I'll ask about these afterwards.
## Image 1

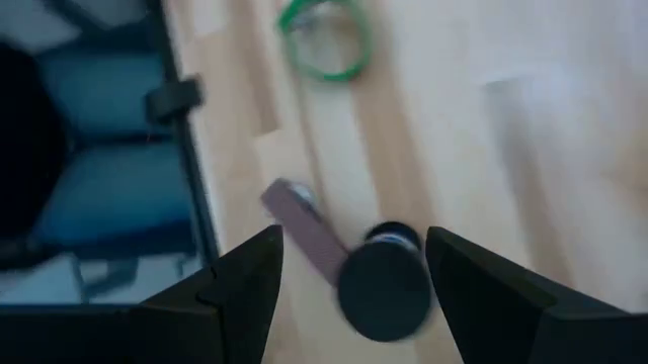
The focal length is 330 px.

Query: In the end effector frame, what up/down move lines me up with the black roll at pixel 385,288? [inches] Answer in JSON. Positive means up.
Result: {"up_in": -1.5}
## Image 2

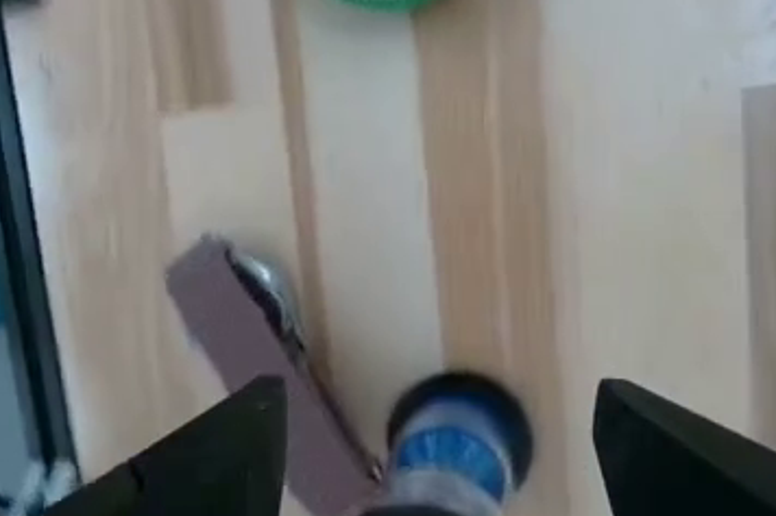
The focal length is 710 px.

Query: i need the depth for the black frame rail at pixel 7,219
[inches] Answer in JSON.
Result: {"estimate_in": 10.0}
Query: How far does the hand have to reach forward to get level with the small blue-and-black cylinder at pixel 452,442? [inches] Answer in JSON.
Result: {"estimate_in": 2.6}
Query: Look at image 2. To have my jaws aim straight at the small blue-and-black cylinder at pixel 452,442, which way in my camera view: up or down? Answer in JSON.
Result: {"estimate": "down"}
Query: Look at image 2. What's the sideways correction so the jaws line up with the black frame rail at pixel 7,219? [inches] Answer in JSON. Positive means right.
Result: {"right_in": -5.6}
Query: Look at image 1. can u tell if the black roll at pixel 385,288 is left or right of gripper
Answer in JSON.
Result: {"estimate": "right"}
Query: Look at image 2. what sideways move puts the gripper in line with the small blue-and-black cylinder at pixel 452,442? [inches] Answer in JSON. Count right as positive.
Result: {"right_in": 0.4}
